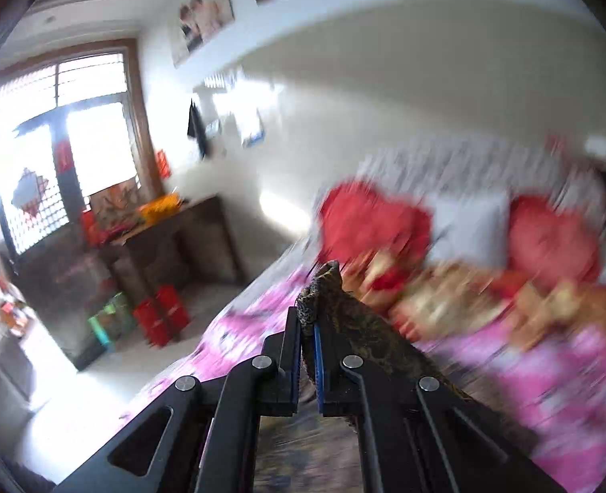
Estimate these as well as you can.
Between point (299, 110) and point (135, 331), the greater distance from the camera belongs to point (135, 331).
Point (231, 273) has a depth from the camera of 2.02 m.
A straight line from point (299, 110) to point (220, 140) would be 0.66 m long.
